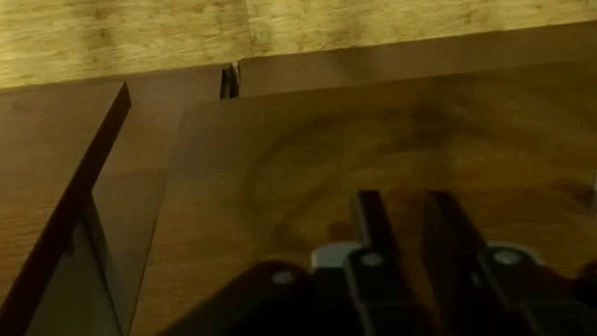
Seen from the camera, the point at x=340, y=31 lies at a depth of 113.4cm.
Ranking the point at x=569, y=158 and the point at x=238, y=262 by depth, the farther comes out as the point at x=569, y=158.
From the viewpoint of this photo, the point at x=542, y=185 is 25.2cm away.
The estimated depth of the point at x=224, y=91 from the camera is 102.6cm.
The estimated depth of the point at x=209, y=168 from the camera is 29.3cm.
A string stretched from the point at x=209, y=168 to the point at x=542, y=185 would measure 14.6cm.
